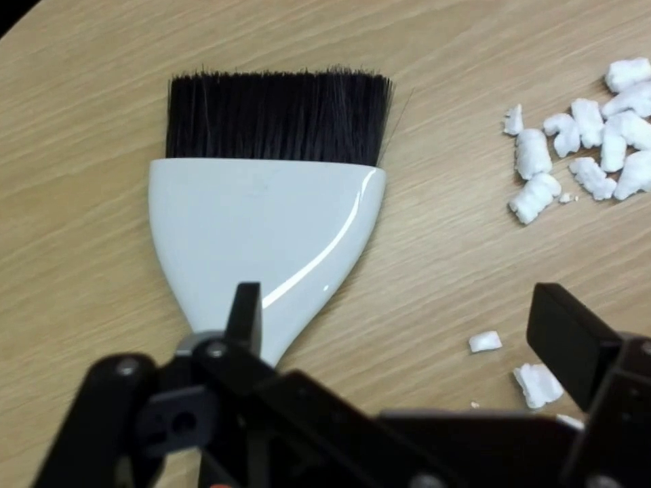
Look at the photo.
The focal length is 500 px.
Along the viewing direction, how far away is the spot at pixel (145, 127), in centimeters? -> 34 cm
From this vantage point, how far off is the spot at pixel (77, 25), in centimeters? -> 36 cm
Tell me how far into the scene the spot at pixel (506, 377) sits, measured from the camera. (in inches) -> 11 in
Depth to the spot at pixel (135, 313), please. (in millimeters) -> 315 mm
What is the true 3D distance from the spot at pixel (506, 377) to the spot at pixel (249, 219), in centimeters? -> 17 cm
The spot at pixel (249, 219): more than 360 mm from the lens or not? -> no
